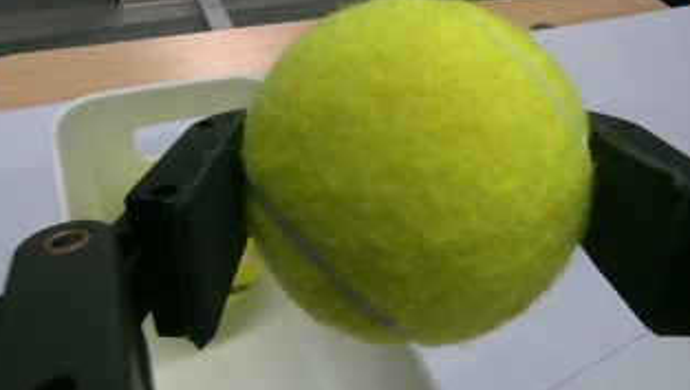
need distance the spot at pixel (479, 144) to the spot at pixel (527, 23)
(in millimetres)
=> 557 millimetres.
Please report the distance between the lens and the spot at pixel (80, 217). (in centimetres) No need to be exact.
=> 20 centimetres.
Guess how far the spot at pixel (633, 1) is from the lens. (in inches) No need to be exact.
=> 25 inches.
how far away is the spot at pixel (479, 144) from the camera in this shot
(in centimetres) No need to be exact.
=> 8 centimetres.
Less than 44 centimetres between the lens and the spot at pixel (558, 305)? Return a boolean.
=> True
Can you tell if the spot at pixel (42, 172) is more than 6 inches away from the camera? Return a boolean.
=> True
